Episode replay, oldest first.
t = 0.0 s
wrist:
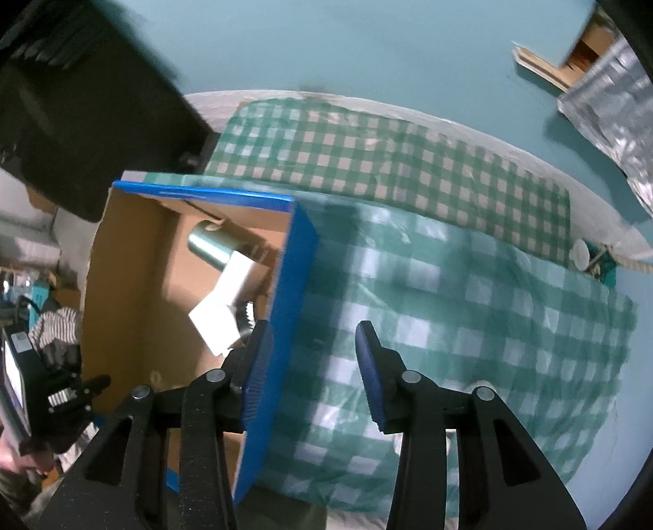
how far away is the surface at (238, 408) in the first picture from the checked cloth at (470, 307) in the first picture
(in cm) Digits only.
25.6
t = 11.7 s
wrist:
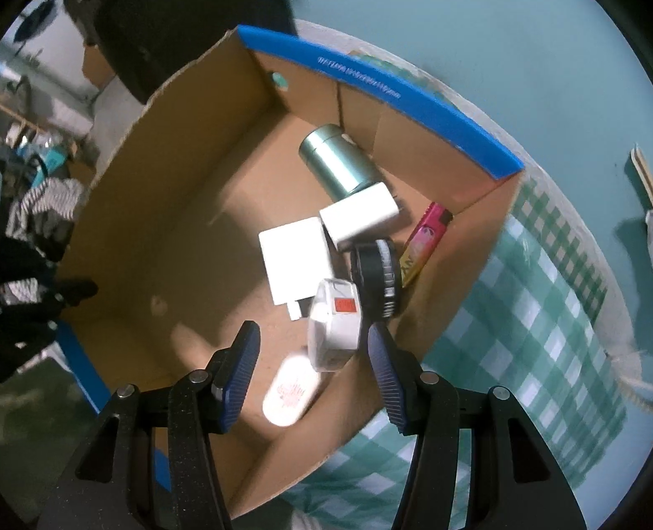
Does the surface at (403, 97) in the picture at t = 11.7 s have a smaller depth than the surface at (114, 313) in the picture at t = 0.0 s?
yes
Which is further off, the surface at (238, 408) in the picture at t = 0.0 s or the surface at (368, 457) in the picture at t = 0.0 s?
surface at (368, 457) in the picture at t = 0.0 s
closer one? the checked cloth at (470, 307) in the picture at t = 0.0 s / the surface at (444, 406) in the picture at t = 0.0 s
surface at (444, 406) in the picture at t = 0.0 s
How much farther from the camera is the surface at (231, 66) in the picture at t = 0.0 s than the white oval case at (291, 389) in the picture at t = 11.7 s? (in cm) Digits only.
36.2
